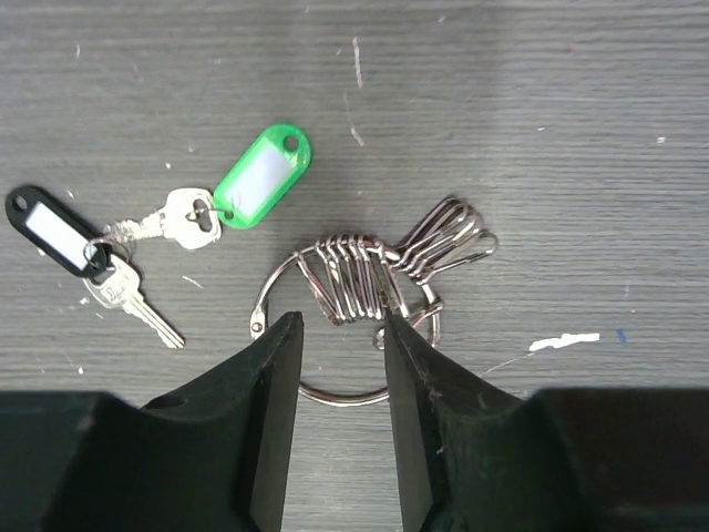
As a shutter curtain closes across the frame starting from the right, which is hidden last, the green-tagged key seen at (277, 160) or the black-tagged key seen at (50, 226)?
The black-tagged key
To check whether a tray fits between them, you run a ruler from the green-tagged key seen at (277, 160) toward the black-tagged key seen at (50, 226). Which way in the picture does it point, left or right?
Left
